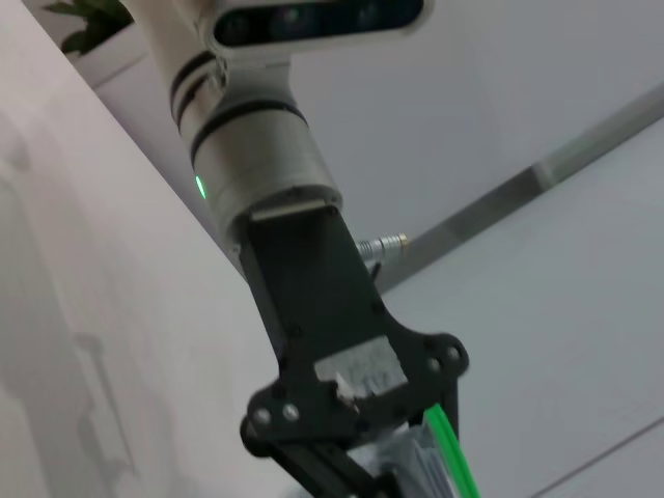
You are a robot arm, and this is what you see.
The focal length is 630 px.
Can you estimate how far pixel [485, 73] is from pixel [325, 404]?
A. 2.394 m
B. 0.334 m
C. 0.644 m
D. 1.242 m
C
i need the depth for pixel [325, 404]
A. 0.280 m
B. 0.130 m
B
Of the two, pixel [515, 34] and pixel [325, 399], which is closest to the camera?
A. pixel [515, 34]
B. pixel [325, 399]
B
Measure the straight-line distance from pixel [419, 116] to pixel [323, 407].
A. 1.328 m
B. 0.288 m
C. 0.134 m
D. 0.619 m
D
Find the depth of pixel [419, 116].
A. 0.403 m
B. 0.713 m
B
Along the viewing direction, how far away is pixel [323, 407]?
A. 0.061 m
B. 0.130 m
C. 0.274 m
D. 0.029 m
B
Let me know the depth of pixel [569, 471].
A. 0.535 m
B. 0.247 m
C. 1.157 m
A
